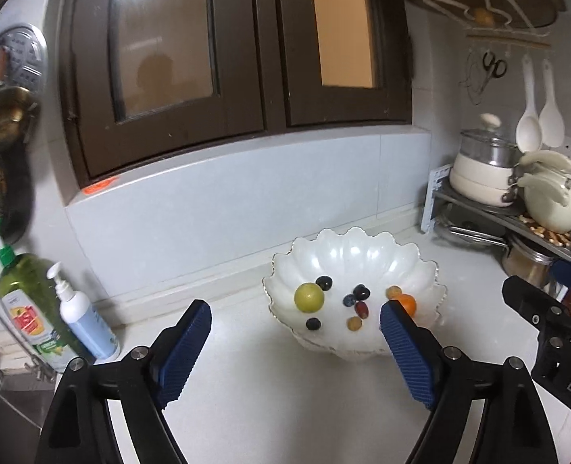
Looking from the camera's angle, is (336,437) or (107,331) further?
(107,331)

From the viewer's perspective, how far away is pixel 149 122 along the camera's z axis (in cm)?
34.0

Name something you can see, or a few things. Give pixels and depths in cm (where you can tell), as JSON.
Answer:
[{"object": "grape", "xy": [309, 297], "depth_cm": 37.1}, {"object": "bowl", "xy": [339, 252], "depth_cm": 47.5}, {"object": "window", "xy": [234, 43]}, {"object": "counter", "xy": [234, 365], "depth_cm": 31.7}]

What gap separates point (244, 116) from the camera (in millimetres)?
404

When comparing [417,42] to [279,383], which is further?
[417,42]

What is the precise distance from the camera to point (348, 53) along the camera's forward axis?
0.425 m

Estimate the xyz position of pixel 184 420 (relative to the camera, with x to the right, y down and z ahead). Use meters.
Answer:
(-0.137, 0.246, 0.237)

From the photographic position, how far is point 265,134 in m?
0.432

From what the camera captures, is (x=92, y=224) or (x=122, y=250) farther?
(x=122, y=250)

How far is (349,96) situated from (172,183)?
1.279 feet

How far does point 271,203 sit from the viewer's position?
42.6cm

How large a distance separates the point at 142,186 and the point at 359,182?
1.314ft

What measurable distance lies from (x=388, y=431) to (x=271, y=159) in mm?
426

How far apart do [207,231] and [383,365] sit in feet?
1.125

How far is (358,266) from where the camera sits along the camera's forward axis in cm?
46.2

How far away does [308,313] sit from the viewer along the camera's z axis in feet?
1.247

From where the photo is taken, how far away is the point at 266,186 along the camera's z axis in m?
0.409

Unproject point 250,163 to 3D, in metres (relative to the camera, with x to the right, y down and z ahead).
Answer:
(-0.056, -0.107, 0.379)
